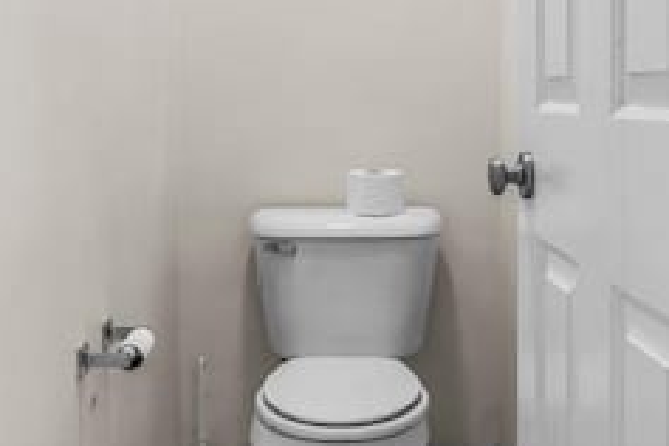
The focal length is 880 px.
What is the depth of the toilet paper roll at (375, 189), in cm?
211.3
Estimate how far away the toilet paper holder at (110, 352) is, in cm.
135.3
